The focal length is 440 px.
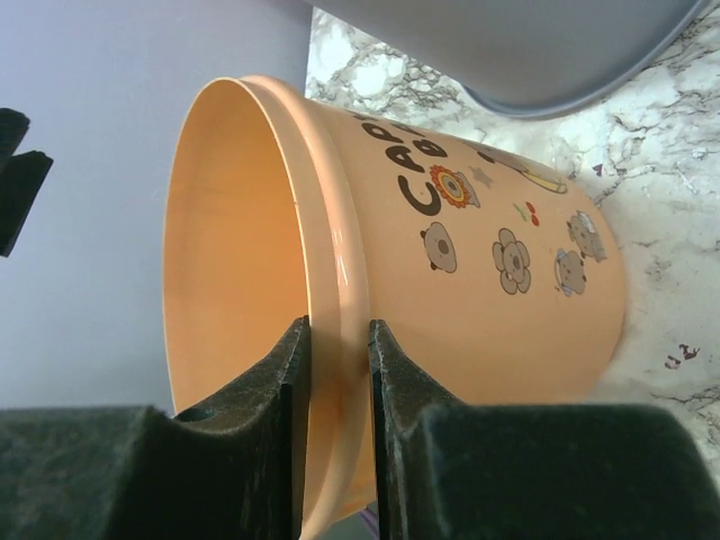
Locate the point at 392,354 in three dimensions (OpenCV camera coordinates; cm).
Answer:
(0.7, 2.0, 11.0)

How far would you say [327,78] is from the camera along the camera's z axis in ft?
2.193

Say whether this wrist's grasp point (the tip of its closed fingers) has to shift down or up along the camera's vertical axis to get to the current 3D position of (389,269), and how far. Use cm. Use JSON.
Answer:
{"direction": "up", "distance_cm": 2.1}

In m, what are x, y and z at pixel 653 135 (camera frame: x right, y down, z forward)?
(0.192, -0.091, 0.289)

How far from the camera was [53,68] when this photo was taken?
58.5cm

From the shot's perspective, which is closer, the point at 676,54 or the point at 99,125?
the point at 676,54

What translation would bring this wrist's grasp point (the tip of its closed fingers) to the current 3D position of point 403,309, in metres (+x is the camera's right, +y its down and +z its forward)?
(0.020, -0.006, 0.009)

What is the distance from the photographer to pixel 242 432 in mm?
63

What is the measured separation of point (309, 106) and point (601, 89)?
250mm

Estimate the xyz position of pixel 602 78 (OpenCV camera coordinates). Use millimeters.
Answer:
(169, -138, 308)

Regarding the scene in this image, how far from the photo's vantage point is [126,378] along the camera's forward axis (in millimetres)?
683

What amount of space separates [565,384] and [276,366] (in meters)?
0.191

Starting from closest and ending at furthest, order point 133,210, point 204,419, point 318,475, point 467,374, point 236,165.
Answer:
point 204,419
point 318,475
point 467,374
point 236,165
point 133,210

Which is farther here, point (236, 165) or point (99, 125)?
point (99, 125)

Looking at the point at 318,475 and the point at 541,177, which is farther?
the point at 541,177

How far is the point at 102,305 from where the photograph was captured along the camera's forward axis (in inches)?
25.67

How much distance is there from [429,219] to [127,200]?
24.13 inches

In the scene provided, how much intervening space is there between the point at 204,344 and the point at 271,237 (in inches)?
3.52

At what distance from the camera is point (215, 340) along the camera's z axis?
31.2cm

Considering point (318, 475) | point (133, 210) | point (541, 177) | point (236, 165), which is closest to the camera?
point (318, 475)

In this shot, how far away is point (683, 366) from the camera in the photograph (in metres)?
0.269

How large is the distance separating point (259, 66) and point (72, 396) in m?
0.591

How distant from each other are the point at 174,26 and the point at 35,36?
17.9cm

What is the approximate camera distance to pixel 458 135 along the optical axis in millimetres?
437

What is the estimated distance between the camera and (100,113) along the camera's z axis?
2.031 feet

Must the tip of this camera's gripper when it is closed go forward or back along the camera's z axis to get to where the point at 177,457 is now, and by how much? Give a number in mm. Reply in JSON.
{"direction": "back", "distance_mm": 106}

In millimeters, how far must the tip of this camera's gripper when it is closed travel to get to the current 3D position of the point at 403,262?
33
